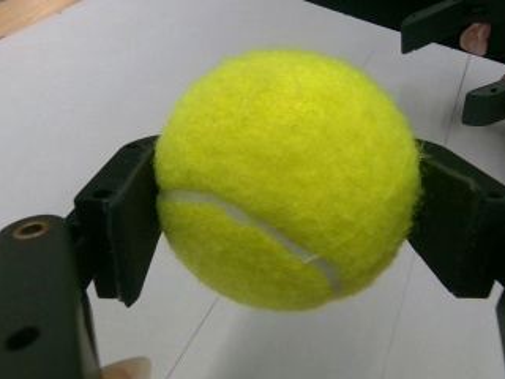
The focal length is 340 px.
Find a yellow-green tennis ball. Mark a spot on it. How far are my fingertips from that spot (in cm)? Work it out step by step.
Where the fingertips would meet: at (272, 174), depth ≈ 10.8 cm
Yellow-green tennis ball: at (288, 157), depth ≈ 5.6 cm
Forward = object depth − fingertip depth = 5.6 − 10.8 = -5.2 cm
Right of the fingertips ≈ 0.0 cm
Down from the fingertips ≈ -0.1 cm
Distance = √(forward² + right² + down²) = √((-5.2)² + 0.0² + (-0.1)²) = 5.2 cm
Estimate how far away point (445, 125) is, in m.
0.302
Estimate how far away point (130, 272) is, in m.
0.064
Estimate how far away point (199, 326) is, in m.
0.177
